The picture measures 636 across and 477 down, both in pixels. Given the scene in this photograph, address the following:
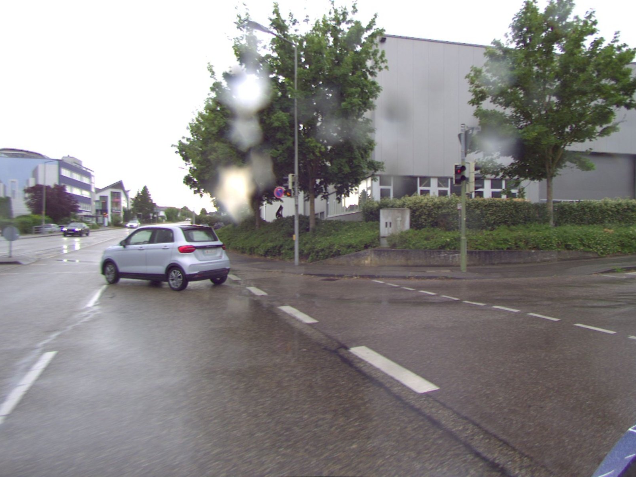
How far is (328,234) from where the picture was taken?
16.7 metres

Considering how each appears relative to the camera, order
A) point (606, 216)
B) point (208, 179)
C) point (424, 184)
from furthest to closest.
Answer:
point (424, 184) → point (208, 179) → point (606, 216)

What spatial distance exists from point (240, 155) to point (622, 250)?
14.4 m

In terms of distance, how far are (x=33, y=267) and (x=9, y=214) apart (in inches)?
2555

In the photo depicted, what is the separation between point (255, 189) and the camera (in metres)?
25.3

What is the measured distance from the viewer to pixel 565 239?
12.7 m

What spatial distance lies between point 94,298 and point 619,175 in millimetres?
31522

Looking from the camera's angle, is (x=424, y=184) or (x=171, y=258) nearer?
(x=171, y=258)

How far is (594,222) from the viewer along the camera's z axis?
14.4m

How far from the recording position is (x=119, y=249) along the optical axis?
1043 centimetres

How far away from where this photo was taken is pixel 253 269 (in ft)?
46.7

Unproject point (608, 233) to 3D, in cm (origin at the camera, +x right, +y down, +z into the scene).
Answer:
(958, -16, 1285)

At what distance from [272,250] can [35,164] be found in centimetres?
7901

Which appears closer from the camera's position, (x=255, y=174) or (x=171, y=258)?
(x=171, y=258)

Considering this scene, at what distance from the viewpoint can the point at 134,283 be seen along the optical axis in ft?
34.0

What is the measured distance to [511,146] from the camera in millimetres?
13108

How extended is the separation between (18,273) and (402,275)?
11742 millimetres

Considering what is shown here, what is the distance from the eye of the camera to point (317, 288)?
9.60 meters

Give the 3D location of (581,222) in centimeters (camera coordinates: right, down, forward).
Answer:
(1006, -61, 1492)

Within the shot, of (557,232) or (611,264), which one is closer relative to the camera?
(611,264)

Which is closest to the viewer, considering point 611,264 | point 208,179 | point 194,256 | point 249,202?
point 194,256

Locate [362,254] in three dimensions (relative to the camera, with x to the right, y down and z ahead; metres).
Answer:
(1.56, 0.52, 13.83)

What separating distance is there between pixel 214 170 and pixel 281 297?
16023 millimetres
